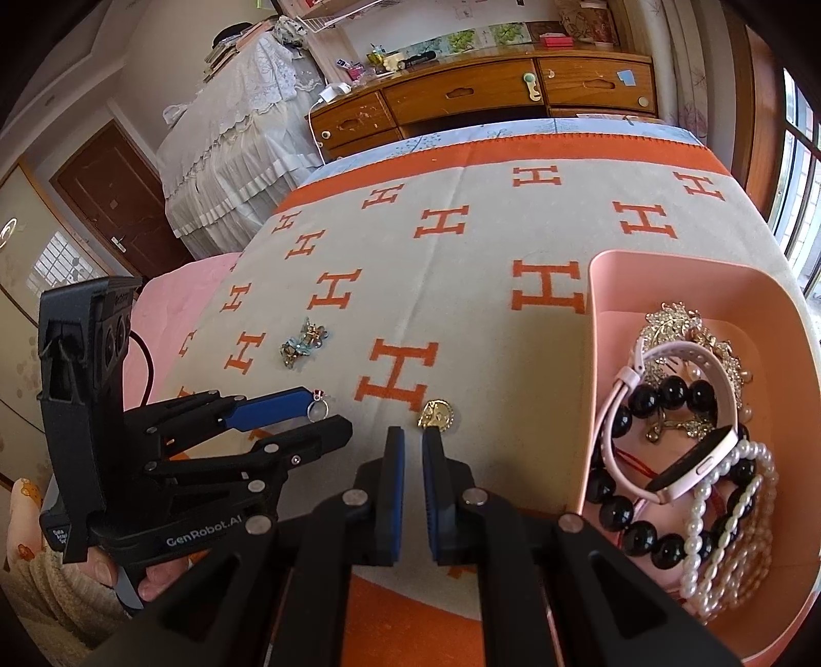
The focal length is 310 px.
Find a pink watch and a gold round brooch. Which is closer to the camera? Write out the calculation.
Pink watch: at (667, 410), depth ≈ 10.6 cm
Gold round brooch: at (436, 414), depth ≈ 16.4 cm
Depths: 10.6 < 16.4
Answer: pink watch
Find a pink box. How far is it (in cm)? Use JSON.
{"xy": [615, 288], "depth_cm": 13.5}
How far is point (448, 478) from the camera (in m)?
0.086
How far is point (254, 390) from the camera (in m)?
0.235
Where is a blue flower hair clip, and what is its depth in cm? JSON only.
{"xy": [303, 342], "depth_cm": 23.2}
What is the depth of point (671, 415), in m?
0.105
